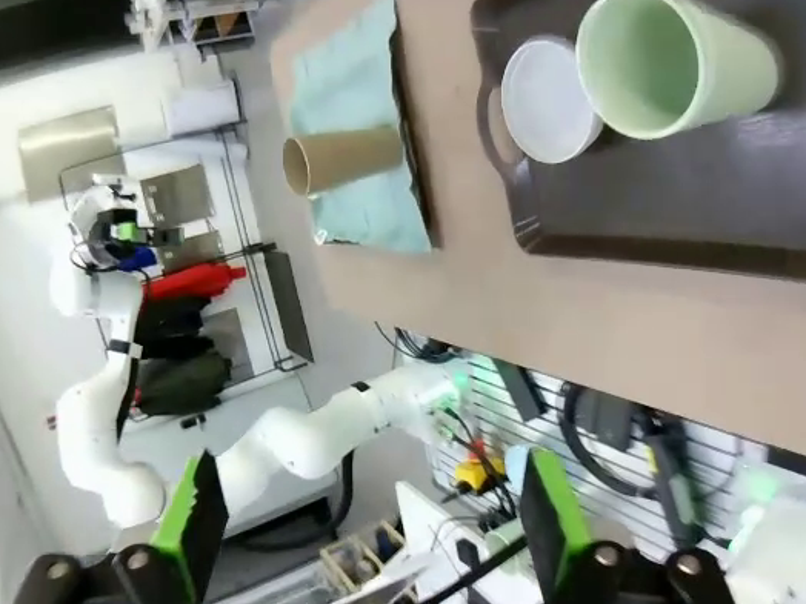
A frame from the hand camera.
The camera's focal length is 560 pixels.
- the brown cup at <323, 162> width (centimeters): 7.0
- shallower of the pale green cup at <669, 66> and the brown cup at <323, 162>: pale green cup
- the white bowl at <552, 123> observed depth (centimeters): 48.7
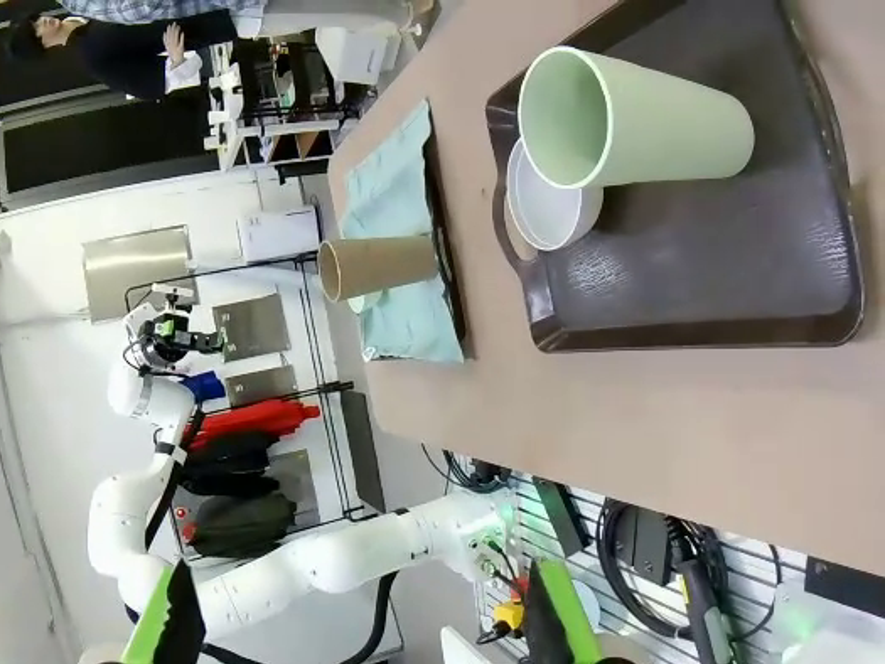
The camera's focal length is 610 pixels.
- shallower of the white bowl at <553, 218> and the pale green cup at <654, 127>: pale green cup
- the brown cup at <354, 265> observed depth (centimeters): 79.3
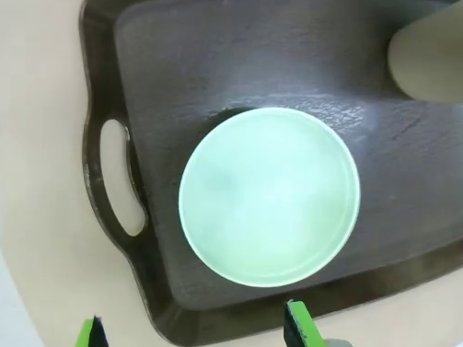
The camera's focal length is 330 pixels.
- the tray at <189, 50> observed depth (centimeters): 22.3
